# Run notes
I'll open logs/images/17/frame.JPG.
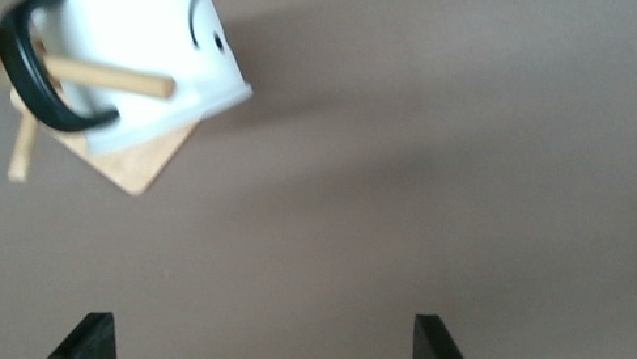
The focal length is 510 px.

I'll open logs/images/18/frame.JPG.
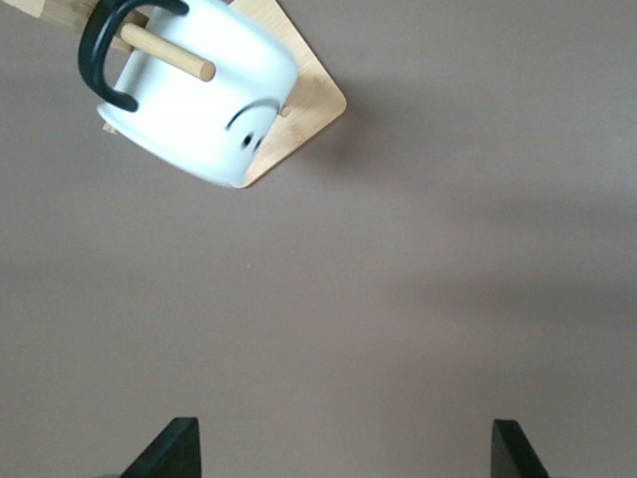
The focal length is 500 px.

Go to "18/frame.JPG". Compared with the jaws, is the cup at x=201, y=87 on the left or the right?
left

